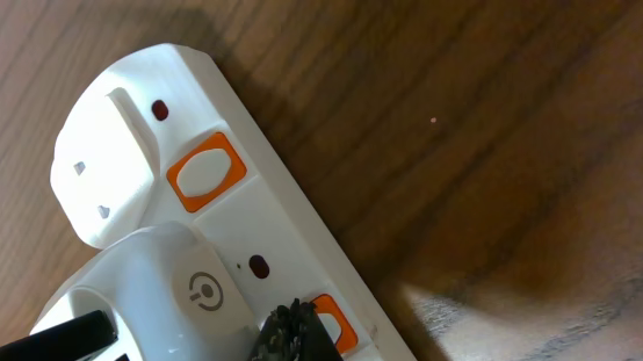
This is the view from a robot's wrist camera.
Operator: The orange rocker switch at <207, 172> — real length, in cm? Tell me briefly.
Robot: About 2.2 cm, I think.
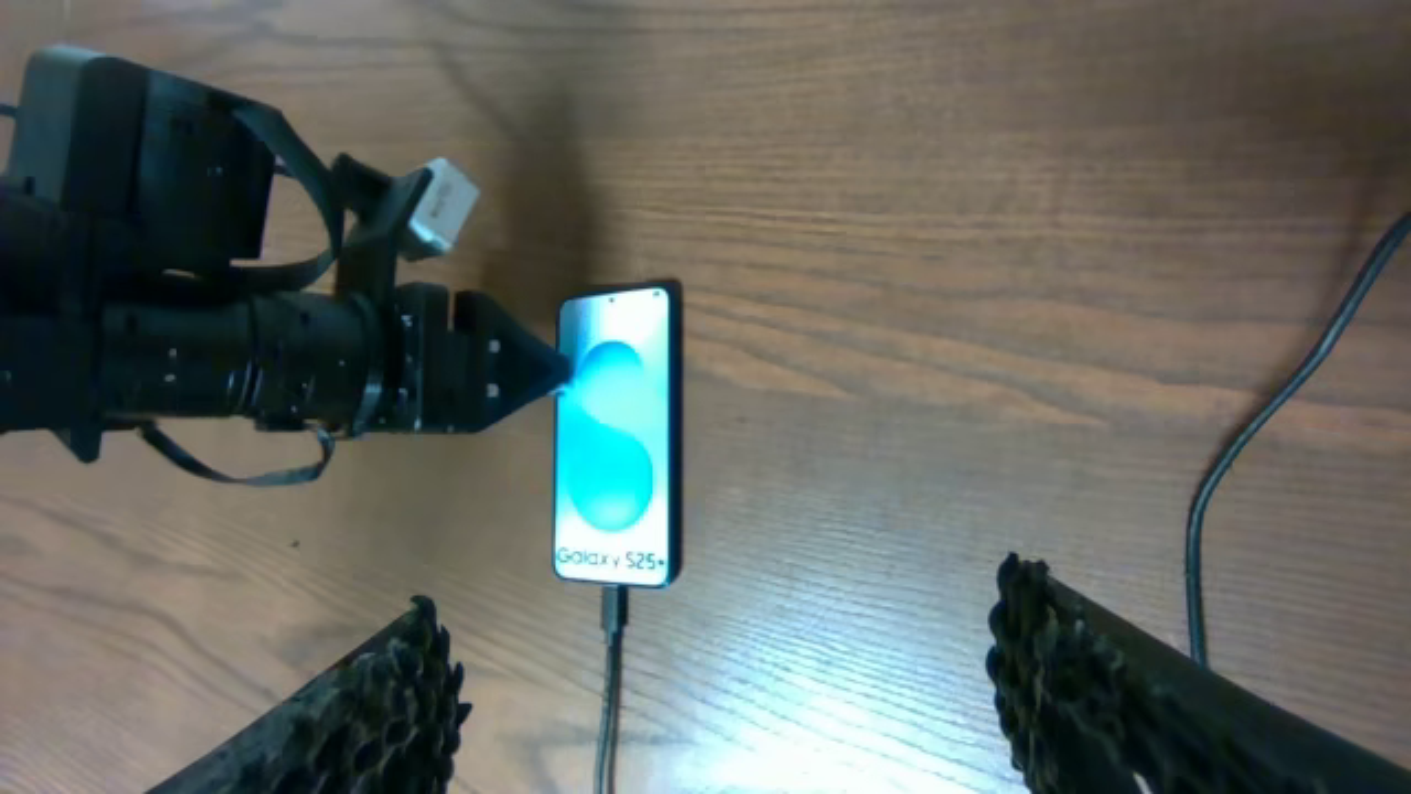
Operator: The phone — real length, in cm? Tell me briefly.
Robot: About 15.8 cm, I think.
